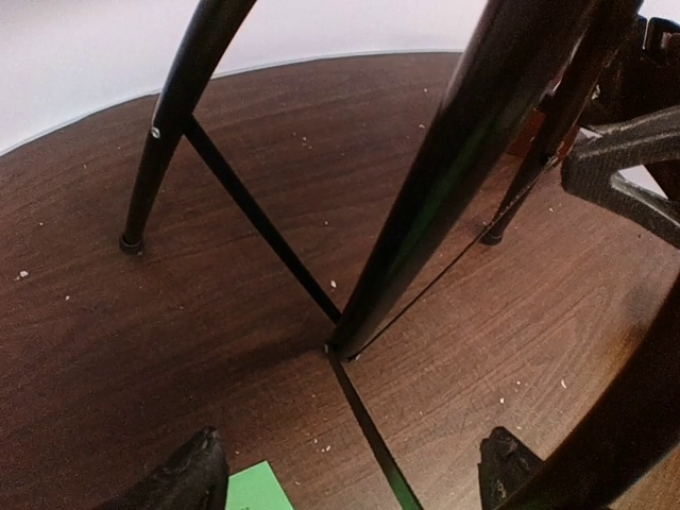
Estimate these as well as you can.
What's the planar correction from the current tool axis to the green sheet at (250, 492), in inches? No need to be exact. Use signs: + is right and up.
-2, -4
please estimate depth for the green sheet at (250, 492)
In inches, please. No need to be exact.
7
